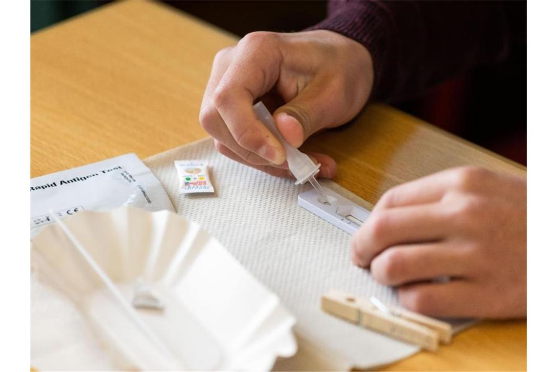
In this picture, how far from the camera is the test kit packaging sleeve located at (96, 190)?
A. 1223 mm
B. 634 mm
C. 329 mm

B.

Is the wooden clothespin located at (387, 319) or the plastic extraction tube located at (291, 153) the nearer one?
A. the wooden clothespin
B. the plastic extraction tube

A.

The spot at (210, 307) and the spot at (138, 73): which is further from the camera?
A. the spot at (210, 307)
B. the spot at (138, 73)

B.

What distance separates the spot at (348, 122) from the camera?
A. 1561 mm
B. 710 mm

B.

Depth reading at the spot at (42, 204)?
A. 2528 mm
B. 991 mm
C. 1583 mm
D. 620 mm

D.

